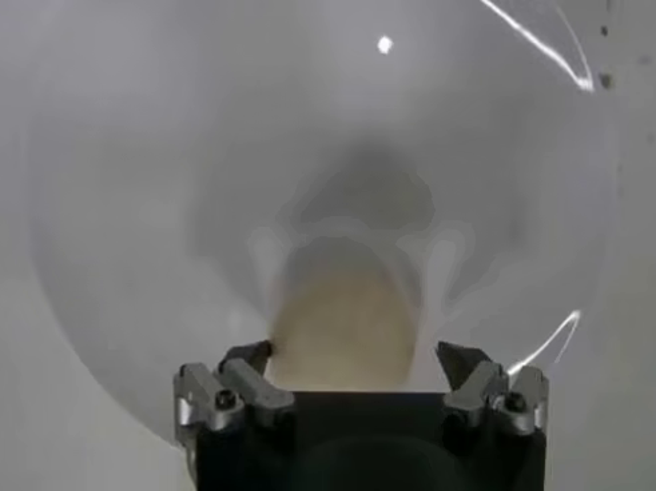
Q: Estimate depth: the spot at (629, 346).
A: 26.7 cm
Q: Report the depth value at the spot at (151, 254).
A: 24.4 cm
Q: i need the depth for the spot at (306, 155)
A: 24.7 cm
